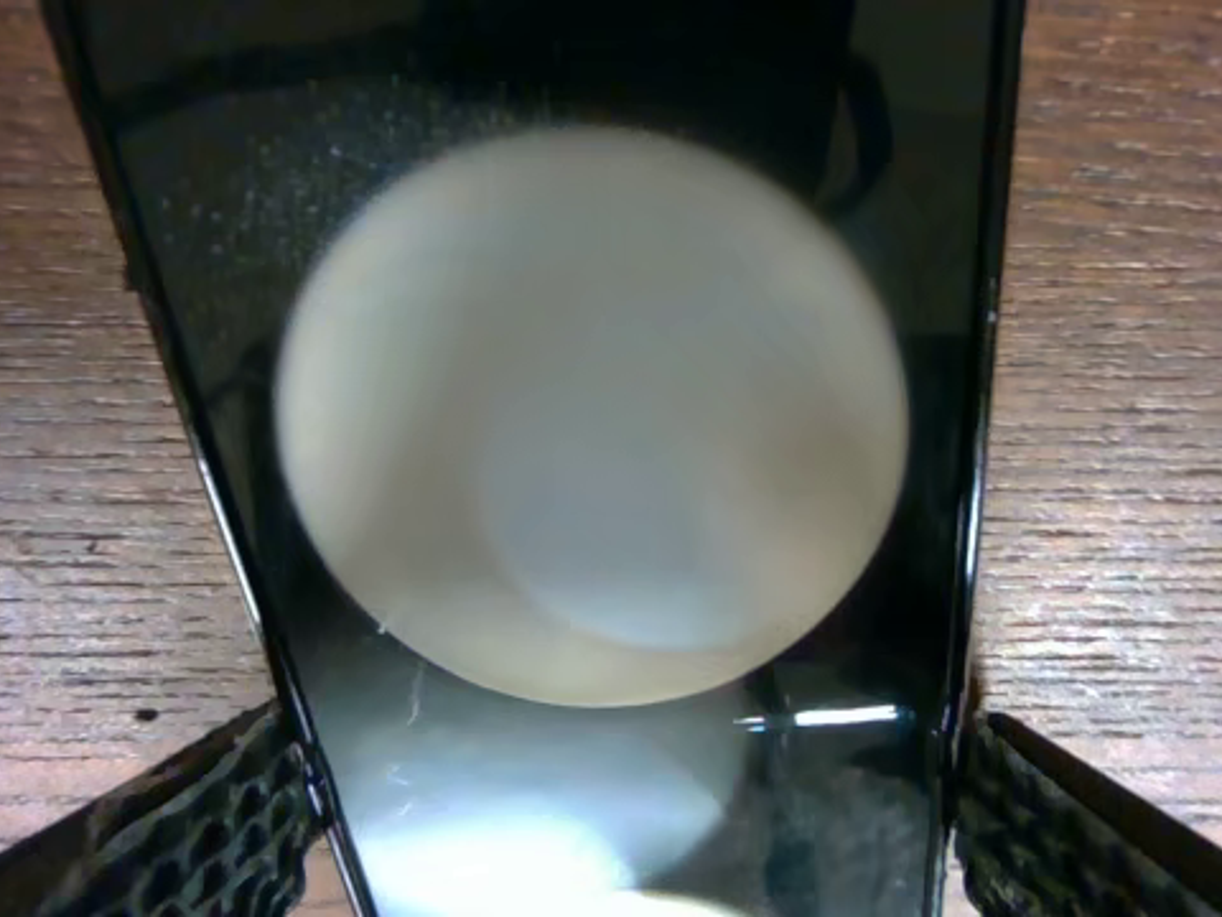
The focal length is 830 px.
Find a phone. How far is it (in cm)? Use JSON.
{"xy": [739, 801], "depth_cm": 9.9}
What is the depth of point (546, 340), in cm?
7.7
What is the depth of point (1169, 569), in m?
0.09
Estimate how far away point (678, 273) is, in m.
0.07
